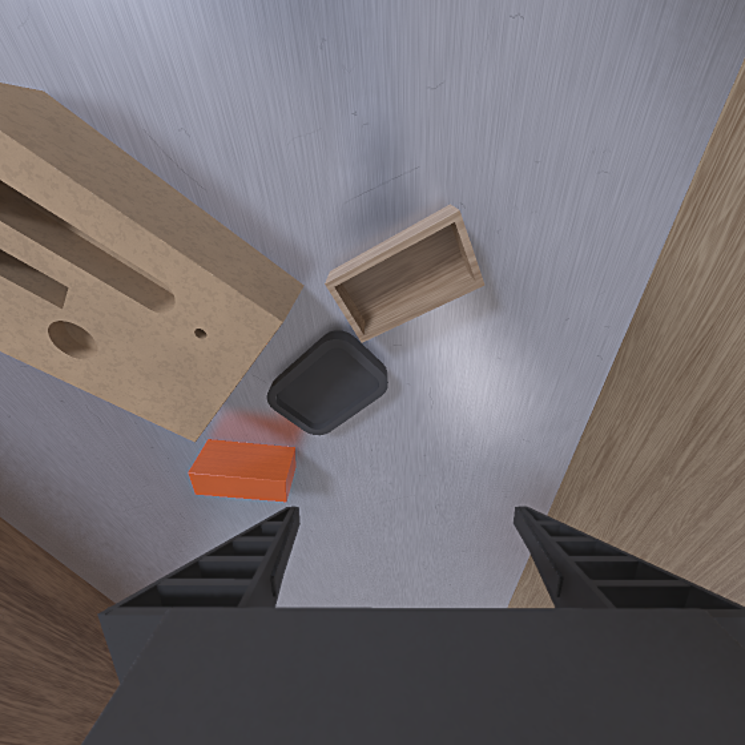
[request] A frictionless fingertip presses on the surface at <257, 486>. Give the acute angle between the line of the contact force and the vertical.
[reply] 1 deg.
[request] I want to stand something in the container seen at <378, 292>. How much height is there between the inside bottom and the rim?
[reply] 3 cm.
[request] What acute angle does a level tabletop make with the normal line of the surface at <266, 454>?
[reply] 0 deg.
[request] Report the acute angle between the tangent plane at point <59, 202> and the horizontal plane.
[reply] 0 deg.
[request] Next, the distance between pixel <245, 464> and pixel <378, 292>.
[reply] 25 cm.
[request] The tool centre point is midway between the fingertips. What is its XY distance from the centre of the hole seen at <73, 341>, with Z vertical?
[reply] 23 cm.
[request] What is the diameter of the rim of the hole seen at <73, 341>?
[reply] 3 cm.
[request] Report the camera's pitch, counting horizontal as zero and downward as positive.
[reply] 55 deg.
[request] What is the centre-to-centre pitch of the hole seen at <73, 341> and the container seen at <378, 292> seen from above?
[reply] 24 cm.
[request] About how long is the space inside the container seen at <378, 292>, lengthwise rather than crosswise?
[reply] 10 cm.
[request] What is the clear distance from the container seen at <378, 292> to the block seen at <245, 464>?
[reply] 19 cm.
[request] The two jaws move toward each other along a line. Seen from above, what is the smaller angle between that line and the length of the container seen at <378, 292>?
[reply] 27 deg.
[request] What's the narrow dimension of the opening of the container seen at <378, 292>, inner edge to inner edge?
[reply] 5 cm.
